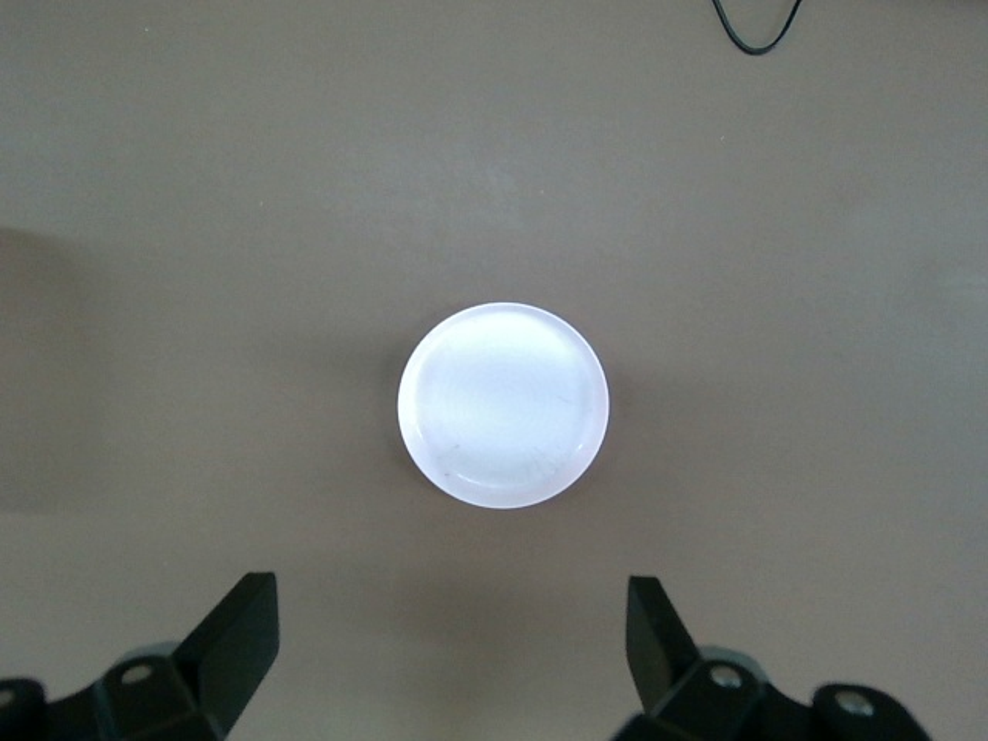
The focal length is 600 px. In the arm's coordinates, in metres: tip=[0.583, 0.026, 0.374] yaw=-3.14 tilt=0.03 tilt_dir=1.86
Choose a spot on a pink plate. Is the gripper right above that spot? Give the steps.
Pink plate: pixel (502, 406)
Going straight down, the gripper lands at: (478, 382)
Error right in the picture ≈ 0.021 m
Error up in the picture ≈ -0.022 m
Picture right, in the arm's axes = (cos(yaw), sin(yaw)) = (cos(-3.14), sin(-3.14)) = (-1.000, -0.002)
Picture up, in the arm's axes = (-sin(yaw), cos(yaw)) = (0.002, -1.000)
Move = error right * picture right + error up * picture up = 0.021 * (-1.000, -0.002) + (-0.022) * (0.002, -1.000) = (-0.021, 0.022) m
Goal = tip + move = (0.583, 0.026) + (-0.021, 0.022) = (0.562, 0.048) m
Distance to move = sqrt((-0.021)^2 + 0.022^2) = 0.030 m
Lined up (within 0.02 m)? 0.030 >= 0.02, so no
